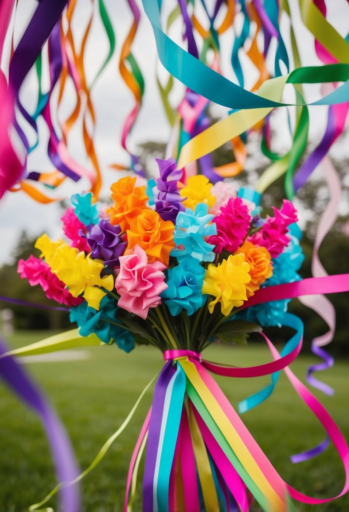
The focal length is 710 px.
How wide is the yellow streamer at pixel (230, 125) from the gripper's point of view? Roughly is fine. Use a full sentence.
=> From the image, the width of the yellow streamer at pixel (230, 125) is estimated at 26 millimetres.
Tell me how wide the teal streamer at pixel (275, 376) is. Roughly is fine. Use a full sentence.
=> From the image, the width of the teal streamer at pixel (275, 376) is estimated at 21 millimetres.
